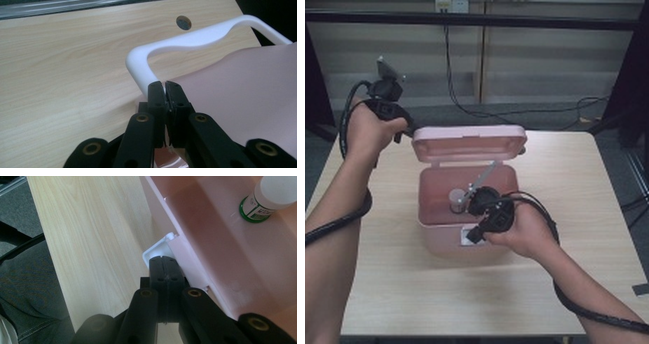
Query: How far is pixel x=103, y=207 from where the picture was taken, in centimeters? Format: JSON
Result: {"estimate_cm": 23.5}
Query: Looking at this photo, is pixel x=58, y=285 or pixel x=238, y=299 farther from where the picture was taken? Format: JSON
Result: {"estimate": "pixel x=58, y=285"}
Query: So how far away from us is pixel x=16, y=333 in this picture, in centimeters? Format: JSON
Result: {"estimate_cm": 29.6}
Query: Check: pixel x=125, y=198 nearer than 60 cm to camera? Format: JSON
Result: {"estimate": true}
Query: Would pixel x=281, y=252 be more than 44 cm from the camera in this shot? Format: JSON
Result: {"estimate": false}
